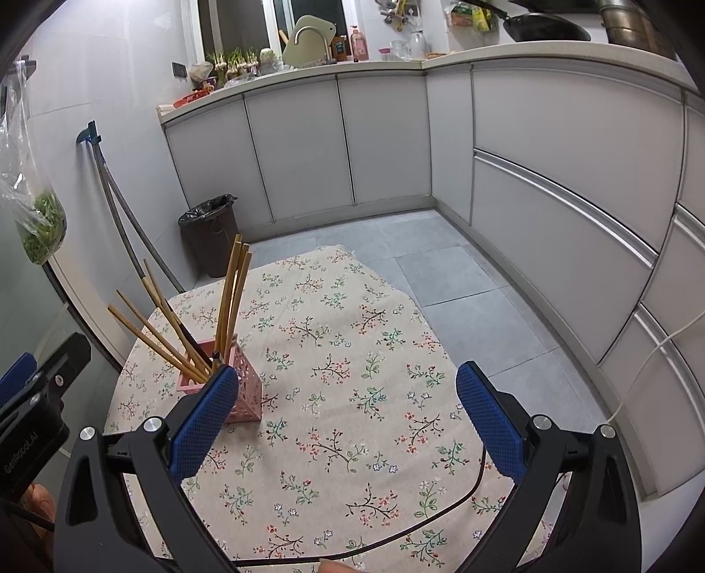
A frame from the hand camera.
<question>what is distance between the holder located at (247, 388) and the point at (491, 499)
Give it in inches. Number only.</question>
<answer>12.6</answer>
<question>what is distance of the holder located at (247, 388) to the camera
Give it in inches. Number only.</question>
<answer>12.3</answer>
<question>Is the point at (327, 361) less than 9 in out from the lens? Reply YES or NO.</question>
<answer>NO</answer>
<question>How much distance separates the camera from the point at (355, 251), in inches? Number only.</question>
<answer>44.5</answer>
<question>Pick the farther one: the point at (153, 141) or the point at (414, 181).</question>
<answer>point at (414, 181)</answer>
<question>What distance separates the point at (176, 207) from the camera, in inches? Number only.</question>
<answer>39.7</answer>
